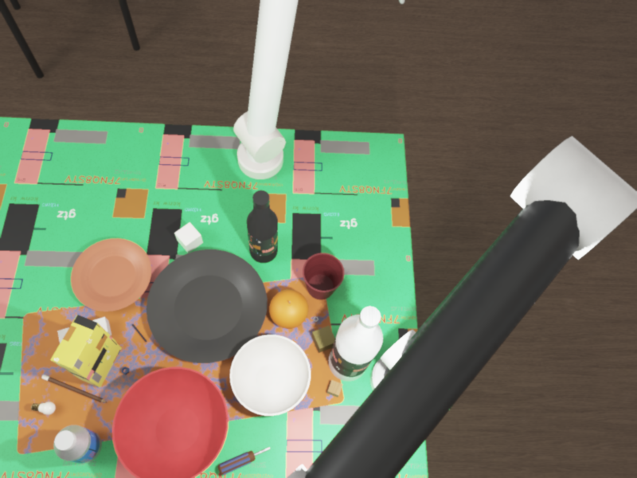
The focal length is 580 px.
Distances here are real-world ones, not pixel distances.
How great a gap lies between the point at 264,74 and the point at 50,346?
2.158ft

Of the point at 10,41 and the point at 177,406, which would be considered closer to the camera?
the point at 177,406

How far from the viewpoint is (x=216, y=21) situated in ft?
7.85

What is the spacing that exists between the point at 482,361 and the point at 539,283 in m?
0.08

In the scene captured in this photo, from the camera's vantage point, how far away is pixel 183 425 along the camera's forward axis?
105.9 cm

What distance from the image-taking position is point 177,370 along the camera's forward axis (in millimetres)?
1036

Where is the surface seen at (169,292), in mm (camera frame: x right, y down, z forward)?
(-299, 108, 1159)

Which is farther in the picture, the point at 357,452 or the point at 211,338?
the point at 211,338

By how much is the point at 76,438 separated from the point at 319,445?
1.380 feet

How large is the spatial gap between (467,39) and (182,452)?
2.06 meters

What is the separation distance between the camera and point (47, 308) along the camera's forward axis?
1.14 meters

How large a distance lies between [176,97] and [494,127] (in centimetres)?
124.2

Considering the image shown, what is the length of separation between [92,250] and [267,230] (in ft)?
1.26

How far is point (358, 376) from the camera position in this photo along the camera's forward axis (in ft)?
3.59

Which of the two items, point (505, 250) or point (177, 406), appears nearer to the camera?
point (505, 250)

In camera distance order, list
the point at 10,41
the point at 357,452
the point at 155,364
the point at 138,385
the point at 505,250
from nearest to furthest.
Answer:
the point at 357,452, the point at 505,250, the point at 138,385, the point at 155,364, the point at 10,41

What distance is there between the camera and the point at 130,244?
119.1 centimetres

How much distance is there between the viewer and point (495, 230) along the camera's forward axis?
6.774ft

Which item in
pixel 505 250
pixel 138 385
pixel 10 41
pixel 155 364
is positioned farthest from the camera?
pixel 10 41

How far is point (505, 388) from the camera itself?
5.995 feet

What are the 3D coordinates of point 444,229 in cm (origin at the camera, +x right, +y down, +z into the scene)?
(45.0, -3.3, 205.2)

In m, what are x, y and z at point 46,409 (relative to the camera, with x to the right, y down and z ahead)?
(-0.490, 0.307, 1.038)

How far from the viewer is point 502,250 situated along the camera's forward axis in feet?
1.62
